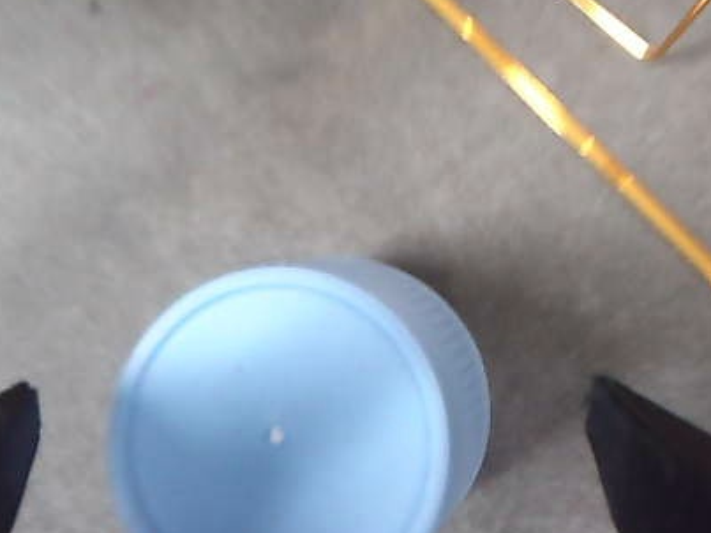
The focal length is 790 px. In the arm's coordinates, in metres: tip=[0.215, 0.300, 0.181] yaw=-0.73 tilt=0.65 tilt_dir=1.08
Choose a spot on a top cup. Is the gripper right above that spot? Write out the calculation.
Top cup: pixel (279, 438)
Spot straight below the gripper: (331, 407)
Gap right in the picture ≈ -0.009 m
Gap up in the picture ≈ -0.005 m
Picture right, in the arm's axes = (cos(yaw), sin(yaw)) = (cos(-0.73), sin(-0.73)) = (0.745, -0.667)
Picture up, in the arm's axes = (-sin(yaw), cos(yaw)) = (0.667, 0.745)
Move = gap right × picture right + gap up × picture up = -0.009 × (0.745, -0.667) + (-0.005) × (0.667, 0.745) = (-0.010, 0.002) m
Target = tip + move = (0.215, 0.300) + (-0.010, 0.002) = (0.205, 0.302) m
Length of the move = √((-0.010)² + 0.002²) = 0.010 m
Lined up (within 0.02 m)? 0.010 < 0.02, so yes
